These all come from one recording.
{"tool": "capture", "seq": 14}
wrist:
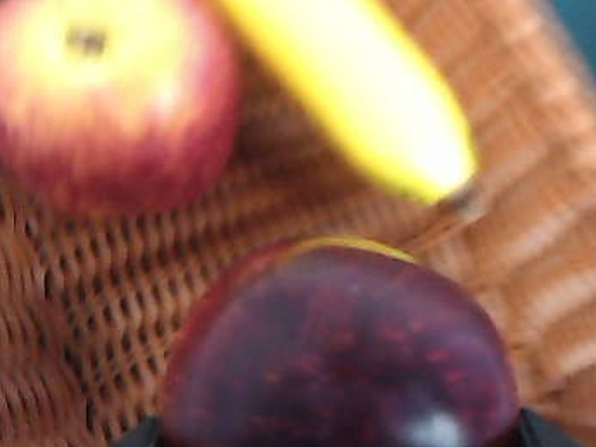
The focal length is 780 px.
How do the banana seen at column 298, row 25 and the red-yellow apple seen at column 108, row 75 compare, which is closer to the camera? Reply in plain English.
Looking at the banana seen at column 298, row 25 and the red-yellow apple seen at column 108, row 75, the camera sits closer to the red-yellow apple.
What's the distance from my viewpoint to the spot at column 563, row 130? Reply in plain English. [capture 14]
The z-distance from the camera to the spot at column 563, row 130 is 8.3 in.
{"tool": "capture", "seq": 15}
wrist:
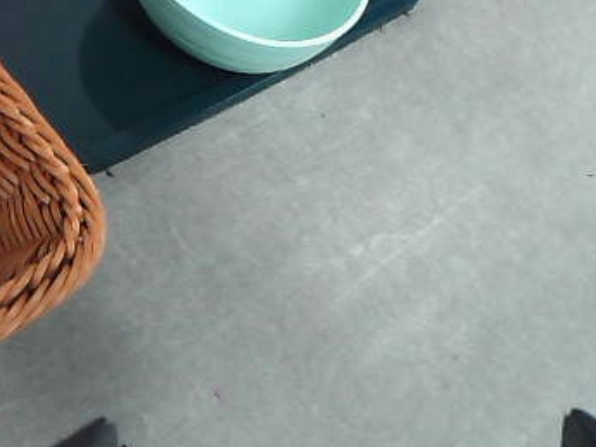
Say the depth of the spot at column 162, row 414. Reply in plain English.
The range from the camera to the spot at column 162, row 414 is 12.7 in.
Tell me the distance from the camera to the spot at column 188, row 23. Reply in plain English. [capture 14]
The spot at column 188, row 23 has a depth from the camera of 8.0 in.
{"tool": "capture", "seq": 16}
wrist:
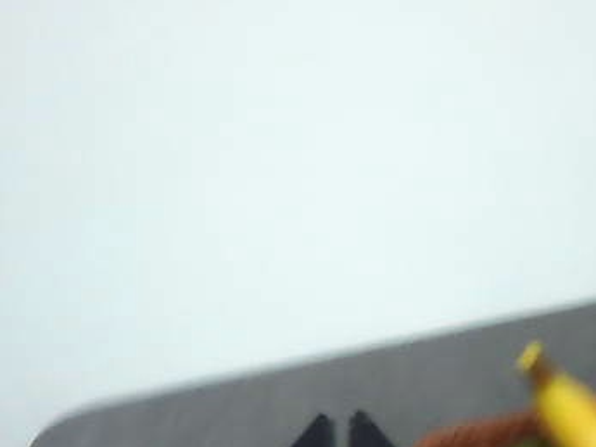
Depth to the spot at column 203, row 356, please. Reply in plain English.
In this image, the depth of the spot at column 203, row 356 is roughly 30.2 in.
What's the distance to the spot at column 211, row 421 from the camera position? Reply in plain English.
Seen from the camera, the spot at column 211, row 421 lies at a depth of 27.9 in.
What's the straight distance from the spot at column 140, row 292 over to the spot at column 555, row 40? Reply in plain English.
Going straight from the spot at column 140, row 292 to the spot at column 555, row 40 covers 17.5 in.
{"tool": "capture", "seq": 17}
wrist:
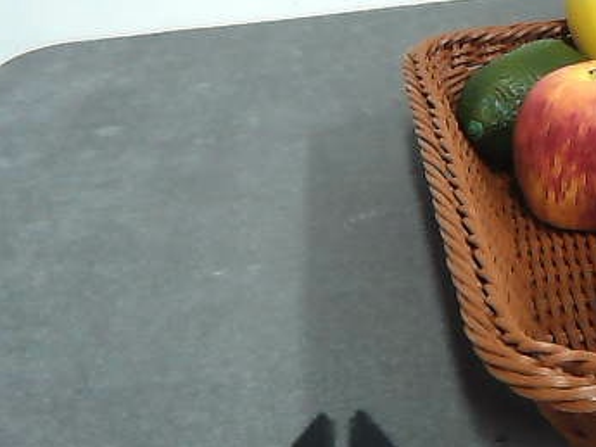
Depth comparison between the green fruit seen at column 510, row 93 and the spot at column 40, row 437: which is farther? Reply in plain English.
Between the green fruit seen at column 510, row 93 and the spot at column 40, row 437, the greater distance from the camera belongs to the green fruit seen at column 510, row 93.
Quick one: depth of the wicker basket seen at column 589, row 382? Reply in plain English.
The wicker basket seen at column 589, row 382 appears at a camera distance of 7.9 in.
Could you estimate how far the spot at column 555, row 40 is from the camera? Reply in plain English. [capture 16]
The distance from the camera to the spot at column 555, row 40 is 27.6 in.
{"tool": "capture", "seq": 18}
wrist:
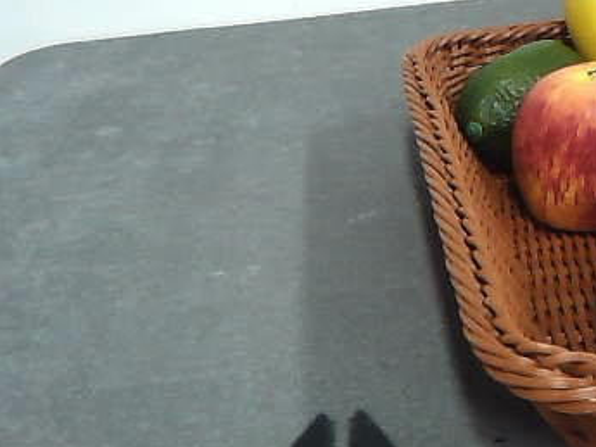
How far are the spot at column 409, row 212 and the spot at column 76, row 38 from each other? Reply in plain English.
The direct distance between the spot at column 409, row 212 and the spot at column 76, row 38 works out to 17.2 in.
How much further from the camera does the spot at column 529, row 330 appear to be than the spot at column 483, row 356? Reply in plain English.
The depth of the spot at column 529, row 330 exceeds that of the spot at column 483, row 356 by 2.7 in.
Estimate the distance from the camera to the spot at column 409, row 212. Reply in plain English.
The z-distance from the camera to the spot at column 409, row 212 is 15.7 in.
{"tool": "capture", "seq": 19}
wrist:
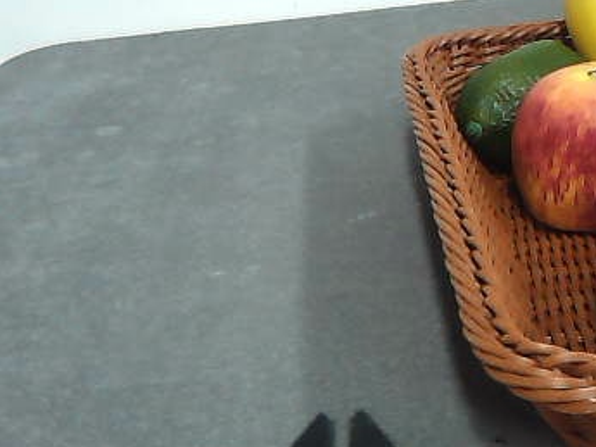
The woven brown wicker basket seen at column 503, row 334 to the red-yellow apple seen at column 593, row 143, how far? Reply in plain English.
The estimated distance from the red-yellow apple seen at column 593, row 143 to the woven brown wicker basket seen at column 503, row 334 is 4.8 in.
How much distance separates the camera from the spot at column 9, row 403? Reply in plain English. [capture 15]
From the lens, the spot at column 9, row 403 is about 12.0 in away.
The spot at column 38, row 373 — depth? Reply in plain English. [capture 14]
The spot at column 38, row 373 has a depth from the camera of 8.9 in.
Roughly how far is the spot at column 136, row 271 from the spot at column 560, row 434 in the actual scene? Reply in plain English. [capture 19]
The distance separating the spot at column 136, row 271 and the spot at column 560, row 434 is roughly 8.5 in.
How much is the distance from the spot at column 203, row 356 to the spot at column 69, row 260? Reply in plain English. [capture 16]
Measured in 3D, the distance from the spot at column 203, row 356 to the spot at column 69, row 260 is 6.1 in.
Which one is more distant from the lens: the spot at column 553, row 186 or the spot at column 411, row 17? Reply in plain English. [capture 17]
Of the spot at column 553, row 186 and the spot at column 411, row 17, the one with the larger depth is the spot at column 411, row 17.
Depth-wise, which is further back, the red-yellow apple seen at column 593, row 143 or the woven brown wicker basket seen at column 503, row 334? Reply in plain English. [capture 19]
For the red-yellow apple seen at column 593, row 143 versus the woven brown wicker basket seen at column 503, row 334, the deeper object is the red-yellow apple.
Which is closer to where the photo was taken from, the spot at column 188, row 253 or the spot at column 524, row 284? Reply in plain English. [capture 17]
Of the spot at column 524, row 284 and the spot at column 188, row 253, the one nearer the lens is the spot at column 524, row 284.
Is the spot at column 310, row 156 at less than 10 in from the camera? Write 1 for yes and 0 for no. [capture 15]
0
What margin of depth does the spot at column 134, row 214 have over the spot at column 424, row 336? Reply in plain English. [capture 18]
The extra depth of the spot at column 134, row 214 over the spot at column 424, row 336 is 4.6 in.
